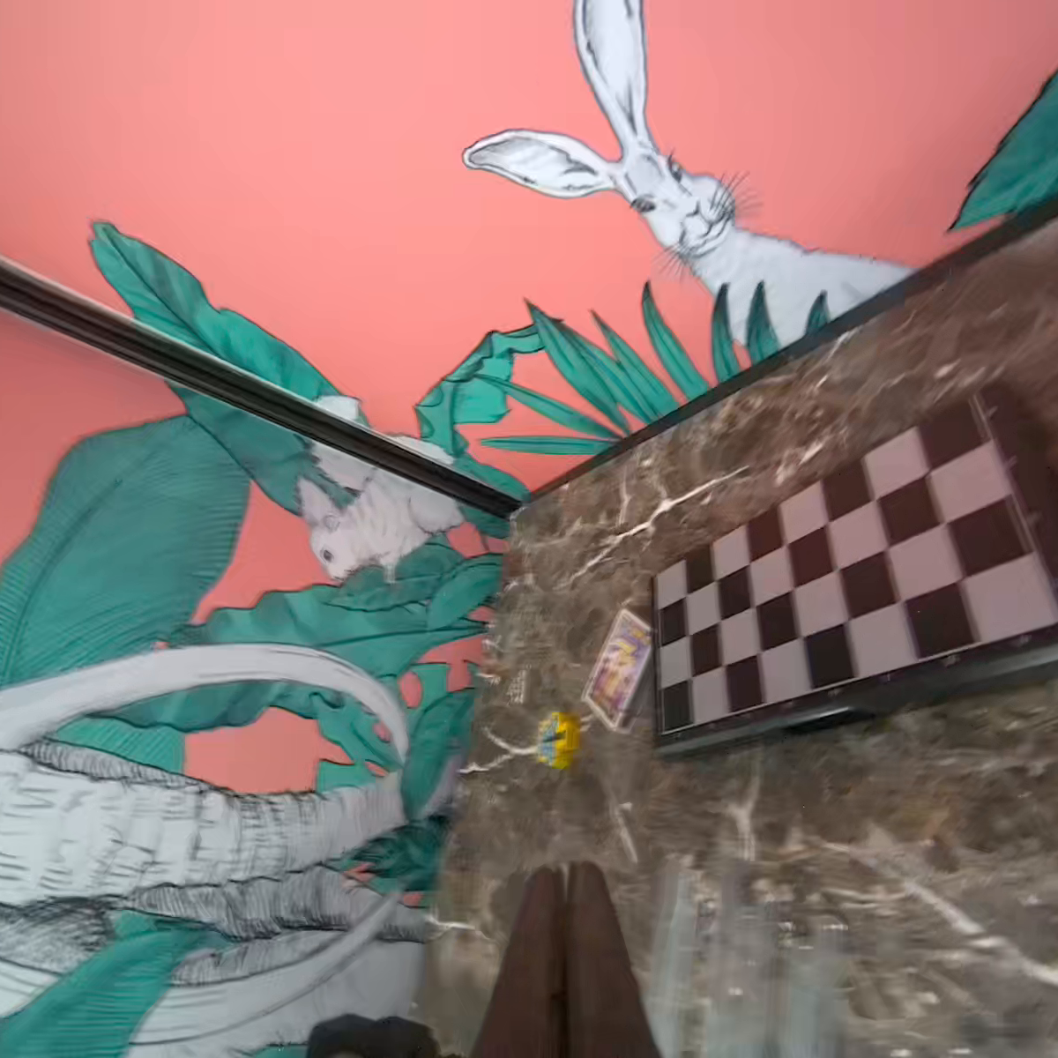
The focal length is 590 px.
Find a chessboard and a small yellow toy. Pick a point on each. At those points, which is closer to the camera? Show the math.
Chessboard: at (904, 589), depth ≈ 32.8 cm
Small yellow toy: at (557, 736), depth ≈ 58.5 cm
Compare the depths: 32.8 < 58.5
Closer: chessboard
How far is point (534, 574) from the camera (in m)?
0.765
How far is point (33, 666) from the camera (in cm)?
60.5
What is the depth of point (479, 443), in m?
0.798
